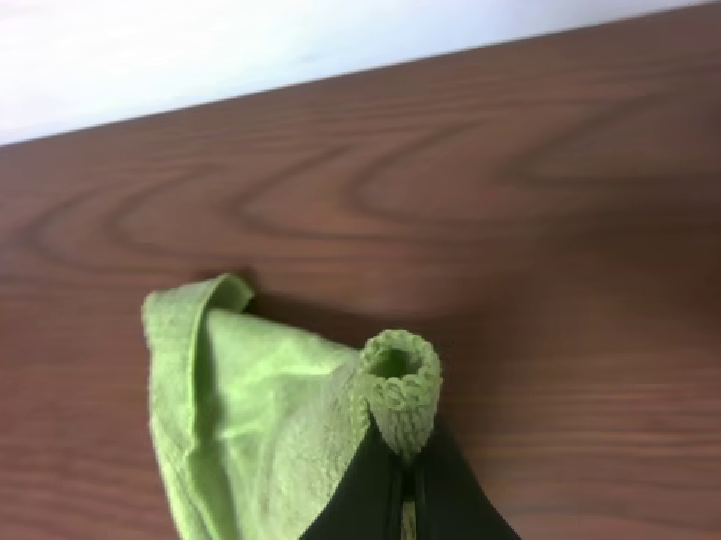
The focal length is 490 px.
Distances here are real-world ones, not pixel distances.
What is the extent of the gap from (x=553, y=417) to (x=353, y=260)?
15.1cm

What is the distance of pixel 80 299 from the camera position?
38.4 cm

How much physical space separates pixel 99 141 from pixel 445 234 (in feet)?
1.060

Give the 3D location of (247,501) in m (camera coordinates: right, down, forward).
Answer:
(-0.063, 0.131, 0.280)

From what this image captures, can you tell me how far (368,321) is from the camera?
299mm

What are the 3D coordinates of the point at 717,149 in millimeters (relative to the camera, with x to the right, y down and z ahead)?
(204, -69, 260)

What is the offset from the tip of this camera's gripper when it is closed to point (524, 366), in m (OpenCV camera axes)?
(0.082, 0.018, 0.164)

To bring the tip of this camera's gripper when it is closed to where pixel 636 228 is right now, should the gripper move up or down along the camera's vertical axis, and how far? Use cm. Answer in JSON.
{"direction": "up", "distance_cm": 5.8}

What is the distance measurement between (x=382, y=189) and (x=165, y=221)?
6.74 inches

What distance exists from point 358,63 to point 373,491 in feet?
1.192

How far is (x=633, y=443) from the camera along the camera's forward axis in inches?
9.04

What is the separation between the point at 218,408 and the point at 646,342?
24.6 cm

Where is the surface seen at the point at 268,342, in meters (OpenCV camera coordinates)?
(-0.053, 0.042, 0.289)

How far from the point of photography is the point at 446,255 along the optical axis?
0.967ft

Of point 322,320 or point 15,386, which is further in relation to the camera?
point 15,386

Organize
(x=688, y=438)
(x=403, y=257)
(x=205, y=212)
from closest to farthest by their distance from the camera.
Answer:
(x=688, y=438) < (x=403, y=257) < (x=205, y=212)

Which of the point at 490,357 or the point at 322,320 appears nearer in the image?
the point at 490,357

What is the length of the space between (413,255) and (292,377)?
102 millimetres

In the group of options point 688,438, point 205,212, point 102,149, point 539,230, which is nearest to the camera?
point 688,438

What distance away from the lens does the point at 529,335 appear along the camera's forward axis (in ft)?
0.864

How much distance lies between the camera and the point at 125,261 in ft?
1.250

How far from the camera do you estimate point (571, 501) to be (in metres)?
0.231

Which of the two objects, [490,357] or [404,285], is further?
[404,285]

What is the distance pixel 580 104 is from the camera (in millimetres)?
297

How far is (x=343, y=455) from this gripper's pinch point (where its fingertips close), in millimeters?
155

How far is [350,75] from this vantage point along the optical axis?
14.49 inches

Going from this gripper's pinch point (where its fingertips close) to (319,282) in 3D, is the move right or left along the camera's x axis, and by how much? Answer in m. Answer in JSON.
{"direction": "left", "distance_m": 0.034}
